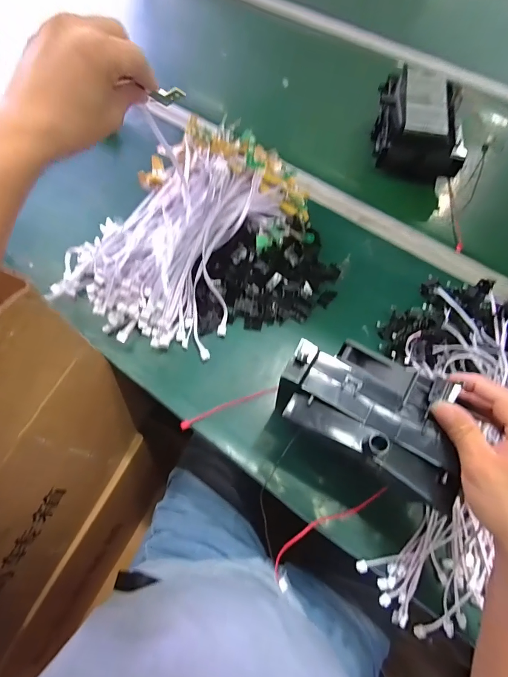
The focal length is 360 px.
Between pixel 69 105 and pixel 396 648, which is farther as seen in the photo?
pixel 396 648

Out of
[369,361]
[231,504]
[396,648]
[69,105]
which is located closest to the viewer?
[69,105]

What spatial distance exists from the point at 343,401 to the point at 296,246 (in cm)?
26.8

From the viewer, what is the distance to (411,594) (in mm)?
361

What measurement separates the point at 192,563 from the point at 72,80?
1.787 ft

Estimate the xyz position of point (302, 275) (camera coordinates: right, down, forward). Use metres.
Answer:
(0.068, -0.089, 0.508)

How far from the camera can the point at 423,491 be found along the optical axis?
0.305 m

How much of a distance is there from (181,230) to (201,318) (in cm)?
12.1

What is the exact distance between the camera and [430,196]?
57.9cm

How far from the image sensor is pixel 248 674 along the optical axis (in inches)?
10.67

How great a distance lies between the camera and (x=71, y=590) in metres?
0.638

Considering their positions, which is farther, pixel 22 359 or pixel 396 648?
pixel 396 648

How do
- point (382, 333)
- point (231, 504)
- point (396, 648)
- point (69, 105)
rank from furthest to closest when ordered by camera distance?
1. point (396, 648)
2. point (231, 504)
3. point (382, 333)
4. point (69, 105)

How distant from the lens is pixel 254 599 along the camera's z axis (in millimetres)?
416

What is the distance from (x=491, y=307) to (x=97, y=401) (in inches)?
20.81

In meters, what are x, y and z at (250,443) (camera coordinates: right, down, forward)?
(-0.005, 0.124, 0.424)

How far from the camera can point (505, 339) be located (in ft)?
1.438

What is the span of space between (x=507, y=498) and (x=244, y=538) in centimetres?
40.6

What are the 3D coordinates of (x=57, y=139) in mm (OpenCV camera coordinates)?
(-133, -135, 244)

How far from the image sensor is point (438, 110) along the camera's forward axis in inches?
23.14

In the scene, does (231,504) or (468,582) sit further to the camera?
(231,504)

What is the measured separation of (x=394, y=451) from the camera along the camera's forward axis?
31.4 centimetres

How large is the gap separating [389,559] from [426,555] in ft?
0.131
